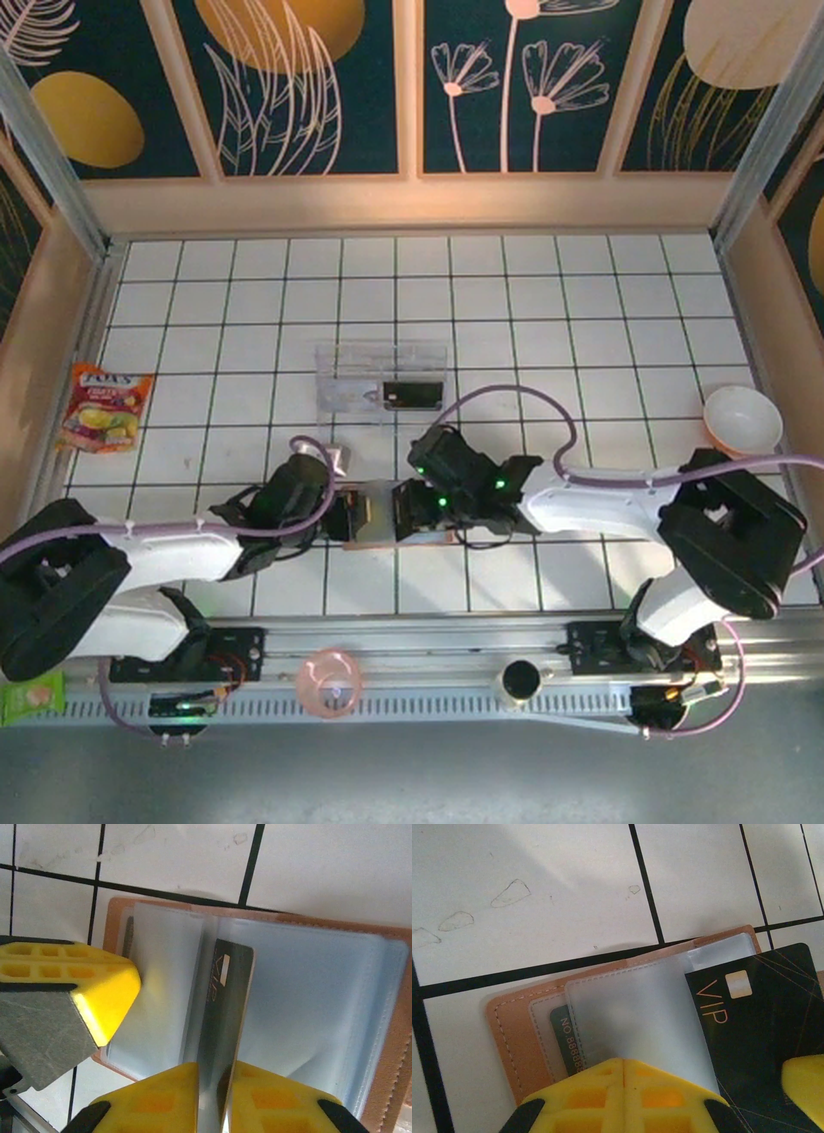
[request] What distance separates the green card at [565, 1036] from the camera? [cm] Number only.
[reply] 9.2
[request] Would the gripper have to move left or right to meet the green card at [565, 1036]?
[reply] left
